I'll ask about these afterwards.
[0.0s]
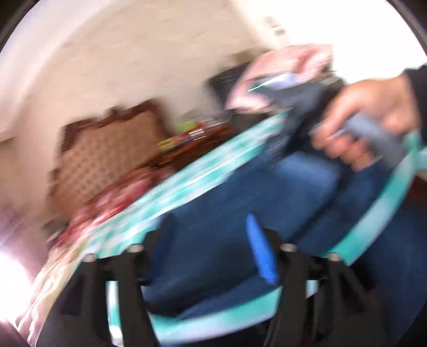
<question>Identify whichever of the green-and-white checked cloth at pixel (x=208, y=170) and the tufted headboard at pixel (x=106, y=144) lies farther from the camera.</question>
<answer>tufted headboard</answer>
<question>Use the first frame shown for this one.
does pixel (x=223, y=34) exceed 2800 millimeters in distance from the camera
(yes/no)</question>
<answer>no</answer>
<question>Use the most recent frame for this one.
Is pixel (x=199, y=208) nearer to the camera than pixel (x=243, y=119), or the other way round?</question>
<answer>pixel (x=199, y=208)</answer>
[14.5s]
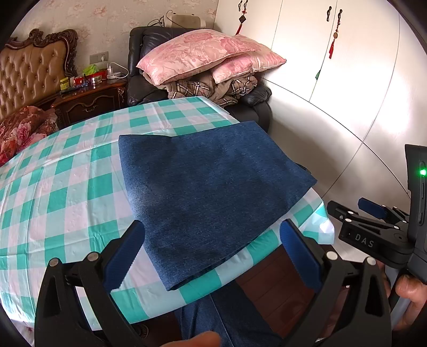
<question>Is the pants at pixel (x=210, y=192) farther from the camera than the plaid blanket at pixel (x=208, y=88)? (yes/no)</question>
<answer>no</answer>
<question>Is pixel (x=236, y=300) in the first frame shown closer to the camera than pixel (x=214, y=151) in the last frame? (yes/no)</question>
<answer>yes</answer>
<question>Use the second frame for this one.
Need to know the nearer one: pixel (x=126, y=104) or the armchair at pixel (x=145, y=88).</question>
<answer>armchair at pixel (x=145, y=88)</answer>
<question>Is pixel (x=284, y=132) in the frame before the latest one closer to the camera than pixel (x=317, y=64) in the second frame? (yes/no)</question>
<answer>yes</answer>
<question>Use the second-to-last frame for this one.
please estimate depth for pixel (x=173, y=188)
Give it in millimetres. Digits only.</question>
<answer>560</answer>
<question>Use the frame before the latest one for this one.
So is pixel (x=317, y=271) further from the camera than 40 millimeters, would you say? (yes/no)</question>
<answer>yes</answer>
